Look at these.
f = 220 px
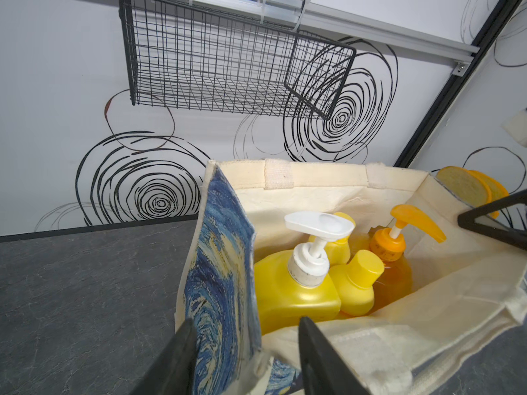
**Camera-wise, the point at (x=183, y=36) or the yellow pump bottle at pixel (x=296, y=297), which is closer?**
The yellow pump bottle at pixel (x=296, y=297) is closer to the camera.

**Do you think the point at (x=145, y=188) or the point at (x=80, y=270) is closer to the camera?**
Looks like the point at (x=80, y=270).

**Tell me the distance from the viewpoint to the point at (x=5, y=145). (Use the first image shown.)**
0.349 metres from the camera.

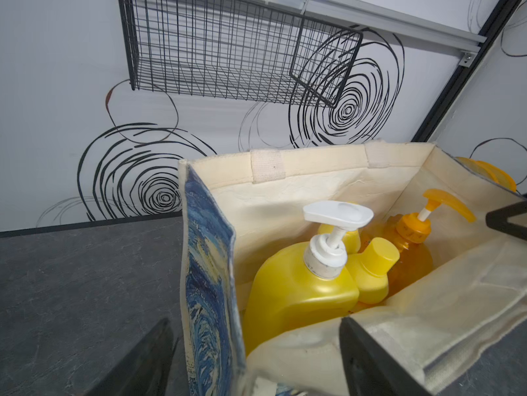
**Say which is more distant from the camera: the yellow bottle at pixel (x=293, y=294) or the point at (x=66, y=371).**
The more distant is the point at (x=66, y=371).

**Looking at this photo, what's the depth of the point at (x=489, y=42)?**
I'd say 0.568 metres.

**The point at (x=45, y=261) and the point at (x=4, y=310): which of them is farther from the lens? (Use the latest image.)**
The point at (x=45, y=261) is farther.

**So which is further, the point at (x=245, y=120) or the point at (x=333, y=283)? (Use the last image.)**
The point at (x=245, y=120).

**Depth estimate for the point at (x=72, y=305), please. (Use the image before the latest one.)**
0.339 metres, roughly.

